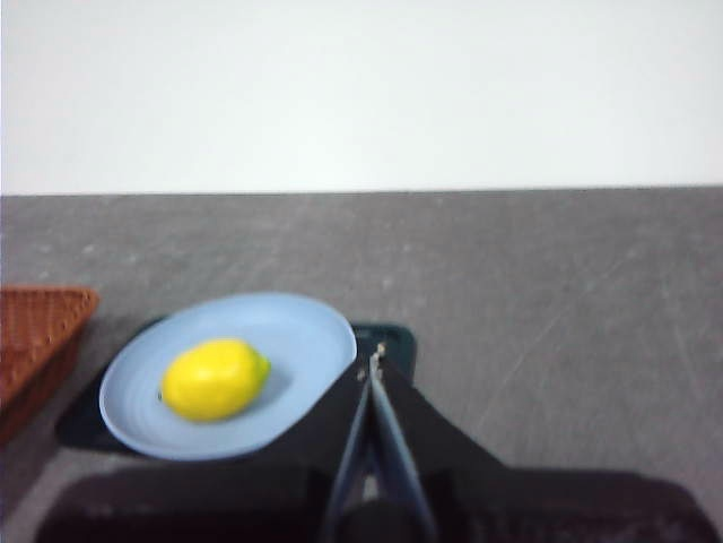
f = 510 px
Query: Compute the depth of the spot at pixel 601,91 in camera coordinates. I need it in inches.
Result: 27in
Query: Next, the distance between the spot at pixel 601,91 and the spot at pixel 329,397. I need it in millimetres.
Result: 717mm
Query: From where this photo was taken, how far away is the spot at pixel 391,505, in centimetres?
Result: 9cm
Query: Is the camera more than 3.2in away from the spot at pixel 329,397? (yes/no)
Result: yes
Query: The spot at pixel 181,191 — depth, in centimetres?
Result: 83cm
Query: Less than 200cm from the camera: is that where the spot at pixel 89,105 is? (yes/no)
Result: yes
